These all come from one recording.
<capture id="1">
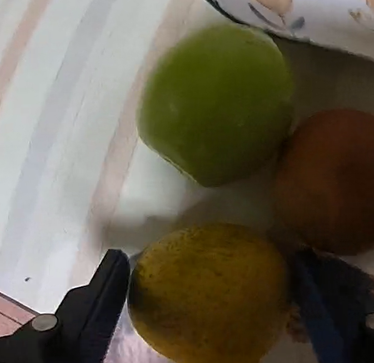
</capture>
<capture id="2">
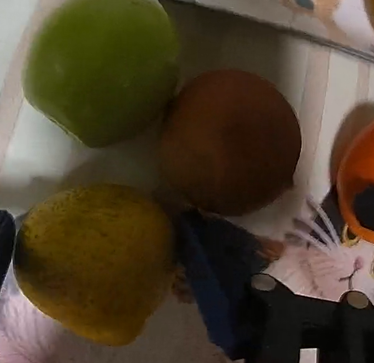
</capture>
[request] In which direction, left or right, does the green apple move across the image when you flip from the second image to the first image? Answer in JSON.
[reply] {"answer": "right"}
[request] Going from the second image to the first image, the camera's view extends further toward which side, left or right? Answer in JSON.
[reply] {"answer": "left"}
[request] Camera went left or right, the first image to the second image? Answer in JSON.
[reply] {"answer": "right"}
